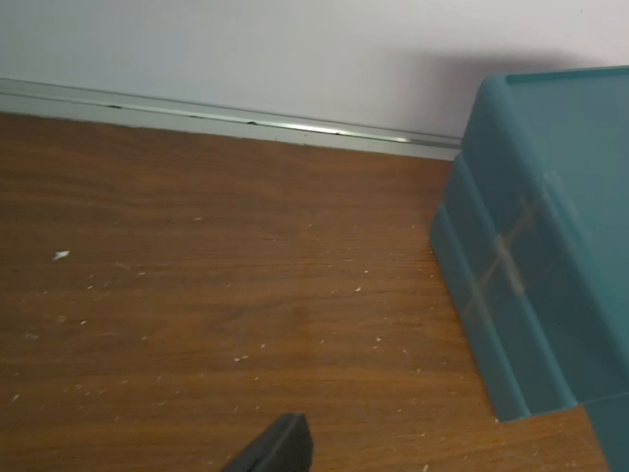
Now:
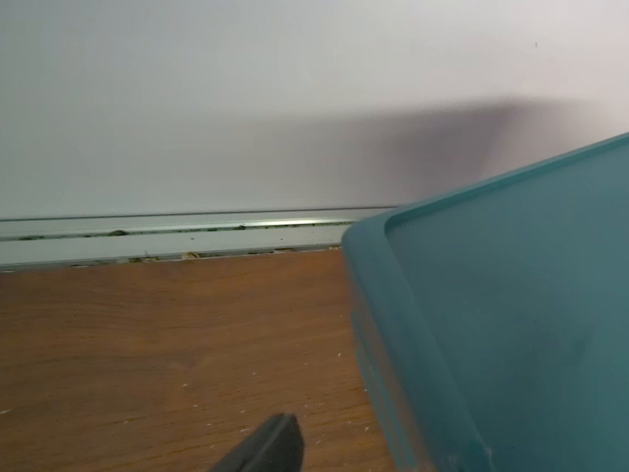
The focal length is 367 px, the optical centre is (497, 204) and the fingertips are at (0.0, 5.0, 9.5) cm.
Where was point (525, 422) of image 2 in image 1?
[572, 178]
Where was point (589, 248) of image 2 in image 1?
[610, 119]
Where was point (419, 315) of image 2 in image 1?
[523, 120]
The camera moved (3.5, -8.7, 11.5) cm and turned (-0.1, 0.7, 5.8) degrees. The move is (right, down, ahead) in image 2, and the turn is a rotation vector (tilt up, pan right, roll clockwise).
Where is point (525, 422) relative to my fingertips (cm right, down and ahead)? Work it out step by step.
In image 1: (572, 178)
Lens distortion: small
Corrected for the turn = (572, 178) rotated by (0.1, -0.7, -5.8) degrees = (564, 170)
Disparity in y = 170 − 422 = -252 px
Pixels from centre = 170 − 204 = -34 px
Depth = (focal length × move down − pixels from centre × move ahead) / disparity = (367 × (-8.7) − (-34) × 11.5) / (-252) = (-3192.9 − (-391)) / (-252) = -2801.9 / (-252) = 11.1 cm
Right of the camera ≈ 0.8 cm
Down from the camera ≈ 6.1 cm
Offset = (right, down, depth) − fingertips = (0.8, 6.1, 11.1) − (0.0, 5.0, 9.5) = (0.8, 1.1, 1.6) cm
Is that point where the fingertips would close? maybe
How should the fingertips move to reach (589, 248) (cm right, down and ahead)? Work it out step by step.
In image 1: (610, 119)
Lens distortion: small, but non-square pixels can throw off triangulation
Estimated depth ≈ 16.3 cm
Right of the camera ≈ 4.1 cm
Down from the camera ≈ 1.8 cm
Offset = (right, down, depth) − fingertips = (4.1, 1.8, 16.3) − (0.0, 5.0, 9.5) = (4.1, -3.2, 6.8) cm
Is that point where the fingertips would close? no
